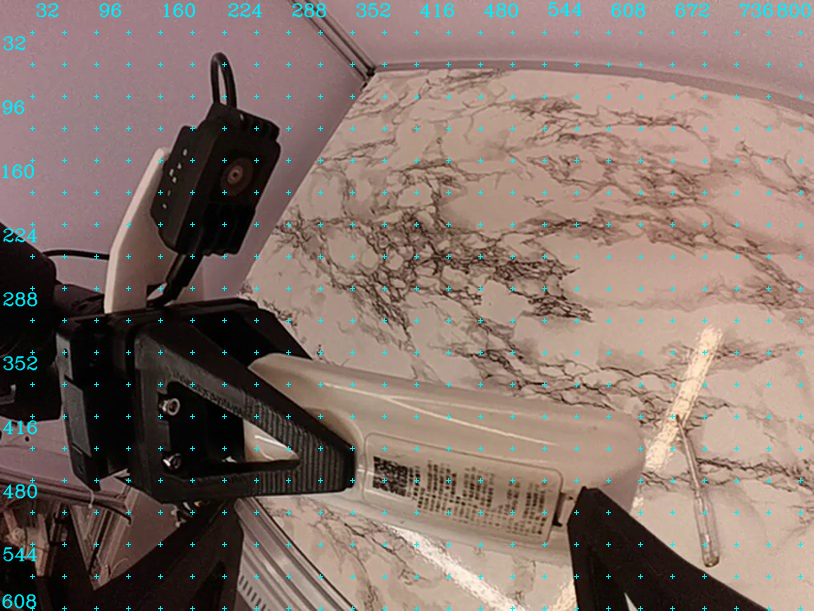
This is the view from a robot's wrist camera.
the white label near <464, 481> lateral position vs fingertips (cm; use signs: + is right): +1.6
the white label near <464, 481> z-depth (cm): 11.1
